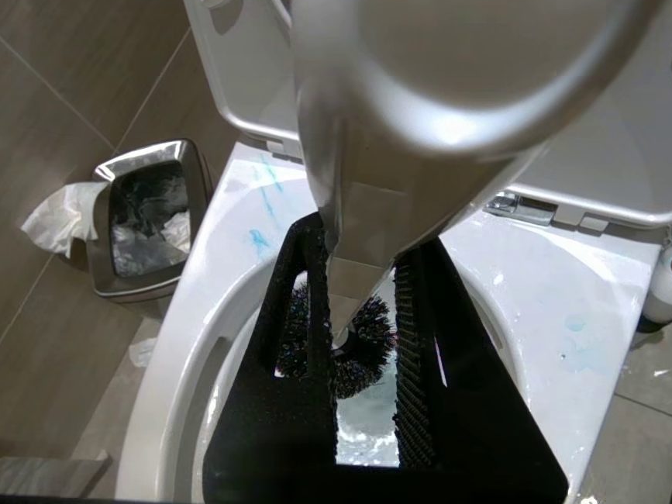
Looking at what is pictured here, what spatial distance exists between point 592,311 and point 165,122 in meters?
0.71

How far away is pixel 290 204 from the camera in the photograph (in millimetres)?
494

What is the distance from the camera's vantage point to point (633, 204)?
15.24 inches

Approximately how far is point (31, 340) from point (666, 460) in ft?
3.09

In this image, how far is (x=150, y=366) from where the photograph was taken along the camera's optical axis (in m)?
0.46

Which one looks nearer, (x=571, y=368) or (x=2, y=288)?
(x=571, y=368)

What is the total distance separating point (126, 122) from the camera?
765 mm

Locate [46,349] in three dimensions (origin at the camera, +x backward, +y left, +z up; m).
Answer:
(-0.754, 0.457, -0.152)

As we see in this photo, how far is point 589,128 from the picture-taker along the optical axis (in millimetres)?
344

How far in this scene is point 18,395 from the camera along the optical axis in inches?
28.87

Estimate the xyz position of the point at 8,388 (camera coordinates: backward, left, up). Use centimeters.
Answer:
(-71.1, 49.0, -20.3)

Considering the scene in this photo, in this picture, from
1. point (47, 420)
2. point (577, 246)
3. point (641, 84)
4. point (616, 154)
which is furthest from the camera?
point (47, 420)

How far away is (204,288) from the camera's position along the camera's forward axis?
0.48 meters

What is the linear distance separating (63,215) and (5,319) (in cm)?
16.8

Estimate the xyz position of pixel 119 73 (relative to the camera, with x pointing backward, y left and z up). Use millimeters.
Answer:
(-722, 323, 266)

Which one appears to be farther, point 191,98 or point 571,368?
point 191,98

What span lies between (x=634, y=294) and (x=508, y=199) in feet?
0.41

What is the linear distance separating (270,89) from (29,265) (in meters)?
0.48

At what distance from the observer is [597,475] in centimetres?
73.4

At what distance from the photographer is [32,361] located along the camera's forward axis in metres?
0.74

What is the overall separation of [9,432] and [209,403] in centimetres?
46.0

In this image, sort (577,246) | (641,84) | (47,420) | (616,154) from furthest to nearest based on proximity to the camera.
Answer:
(47,420) → (577,246) → (616,154) → (641,84)

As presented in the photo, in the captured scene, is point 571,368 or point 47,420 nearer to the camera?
point 571,368
